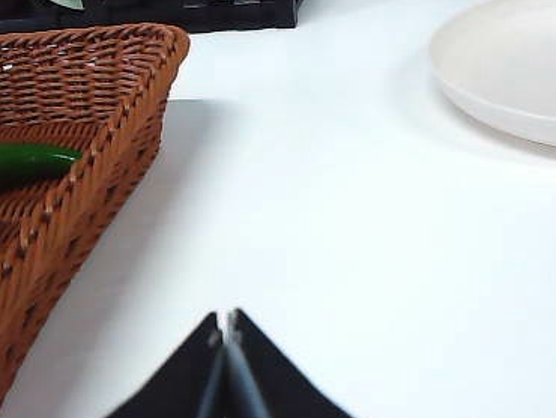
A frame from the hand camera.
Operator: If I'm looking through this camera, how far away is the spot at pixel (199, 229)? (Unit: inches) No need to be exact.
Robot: Depth: 13 in.
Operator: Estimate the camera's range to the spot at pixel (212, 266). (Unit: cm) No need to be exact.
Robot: Estimated at 31 cm.
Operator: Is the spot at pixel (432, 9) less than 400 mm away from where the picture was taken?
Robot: no
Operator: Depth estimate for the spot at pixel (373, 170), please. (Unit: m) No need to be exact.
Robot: Roughly 0.37 m.
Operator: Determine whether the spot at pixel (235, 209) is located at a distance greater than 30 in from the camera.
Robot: no
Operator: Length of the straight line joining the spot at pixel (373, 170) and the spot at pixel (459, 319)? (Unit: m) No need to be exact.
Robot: Around 0.12 m.
